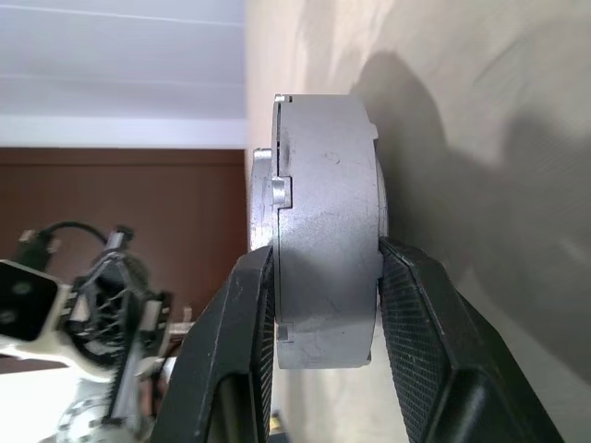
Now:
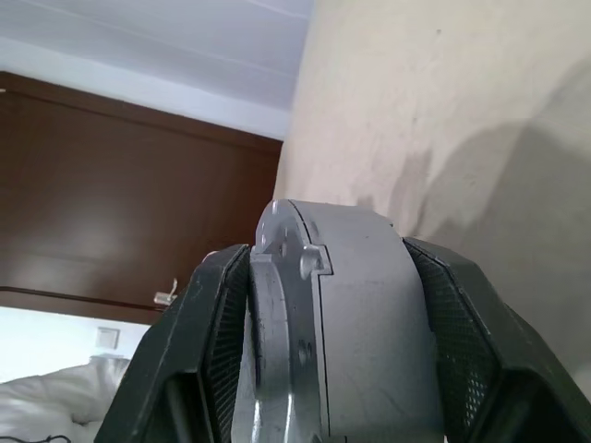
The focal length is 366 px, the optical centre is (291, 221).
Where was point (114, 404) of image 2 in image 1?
on the gripper
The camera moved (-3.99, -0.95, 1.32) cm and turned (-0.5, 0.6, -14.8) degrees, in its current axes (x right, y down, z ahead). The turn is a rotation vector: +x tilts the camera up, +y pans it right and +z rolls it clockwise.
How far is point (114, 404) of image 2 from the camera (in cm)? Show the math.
Same point in image 1: it moves with the camera, so can't triangulate
Depth ≈ 5.8 cm
